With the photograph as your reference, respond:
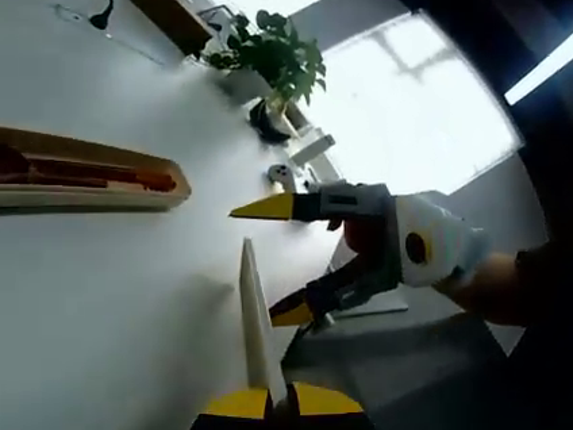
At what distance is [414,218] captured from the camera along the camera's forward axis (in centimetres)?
19.9

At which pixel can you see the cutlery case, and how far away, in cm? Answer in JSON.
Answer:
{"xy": [65, 171], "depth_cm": 17.0}

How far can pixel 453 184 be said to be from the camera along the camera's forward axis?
7.833 ft

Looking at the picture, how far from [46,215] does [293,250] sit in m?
0.485

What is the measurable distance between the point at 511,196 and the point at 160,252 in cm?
307.2

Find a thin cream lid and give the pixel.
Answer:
(254, 331)

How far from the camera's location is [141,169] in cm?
25.7

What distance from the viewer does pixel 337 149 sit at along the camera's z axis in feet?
8.745

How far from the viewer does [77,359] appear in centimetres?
11.5

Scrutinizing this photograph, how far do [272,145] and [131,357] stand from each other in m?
0.984

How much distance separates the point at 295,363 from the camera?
0.338m

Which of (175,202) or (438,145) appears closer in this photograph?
(175,202)

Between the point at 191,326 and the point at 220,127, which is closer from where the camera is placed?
the point at 191,326

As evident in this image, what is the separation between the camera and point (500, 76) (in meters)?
2.167

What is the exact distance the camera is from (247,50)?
2.718 feet

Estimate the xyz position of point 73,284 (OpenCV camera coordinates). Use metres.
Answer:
(-0.137, 0.039, 0.142)

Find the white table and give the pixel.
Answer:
(30,319)

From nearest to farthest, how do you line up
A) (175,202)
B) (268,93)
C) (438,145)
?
(175,202), (268,93), (438,145)

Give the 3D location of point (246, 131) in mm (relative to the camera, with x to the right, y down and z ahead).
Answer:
(-119, -251, 831)

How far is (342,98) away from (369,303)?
6.915 feet
